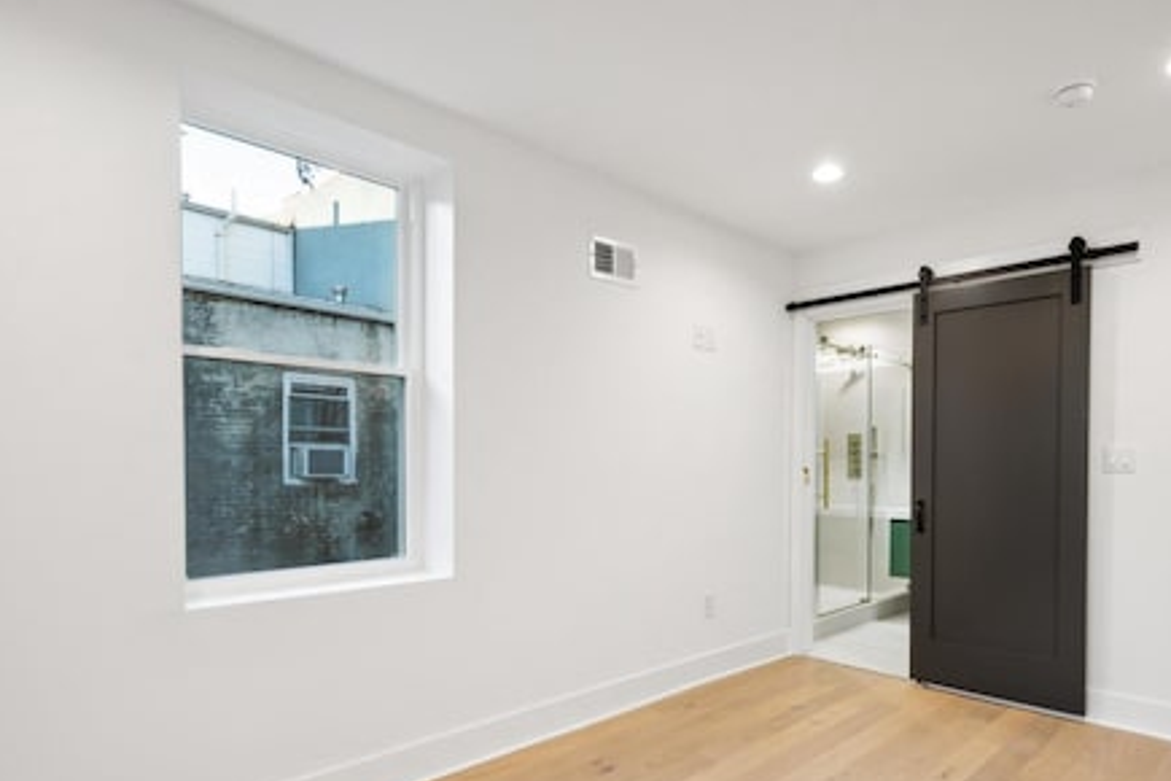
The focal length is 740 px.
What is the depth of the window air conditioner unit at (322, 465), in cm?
272.1
